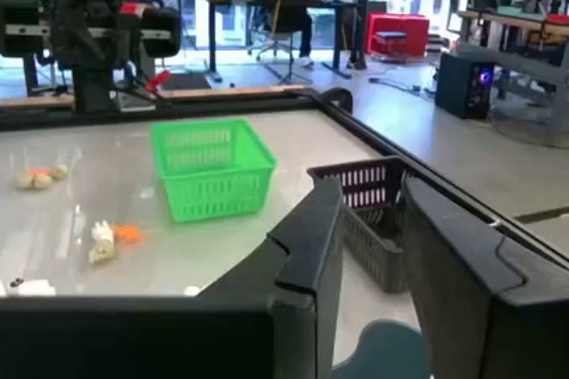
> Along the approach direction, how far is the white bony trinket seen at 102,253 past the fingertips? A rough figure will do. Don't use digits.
Twenty centimetres
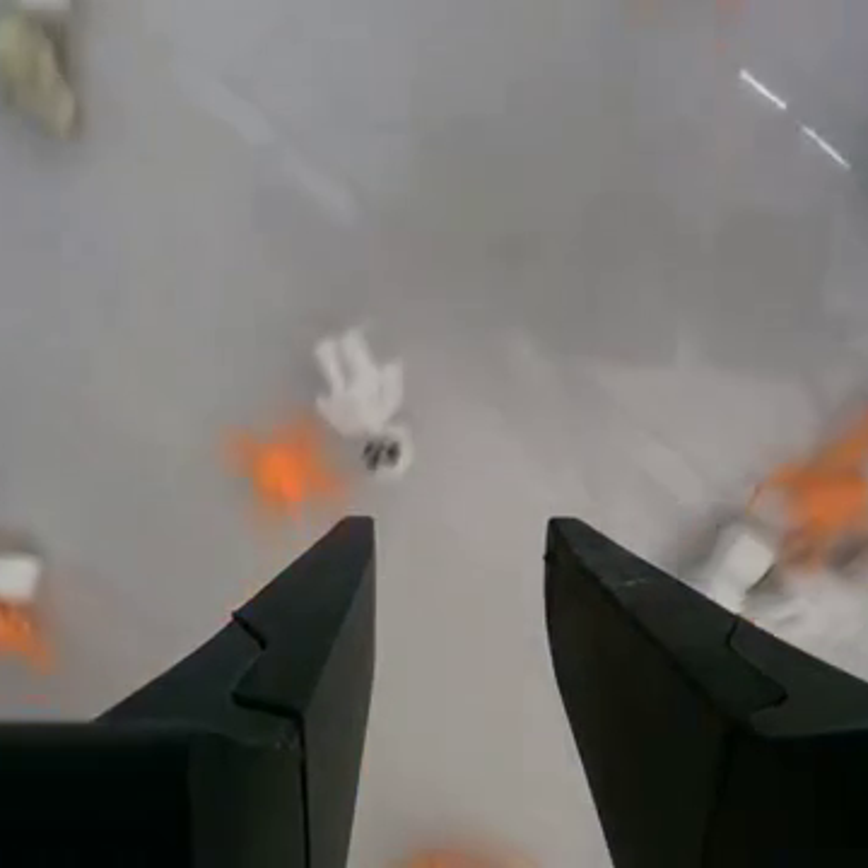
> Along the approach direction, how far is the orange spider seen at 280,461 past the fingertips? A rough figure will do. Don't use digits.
Nine centimetres
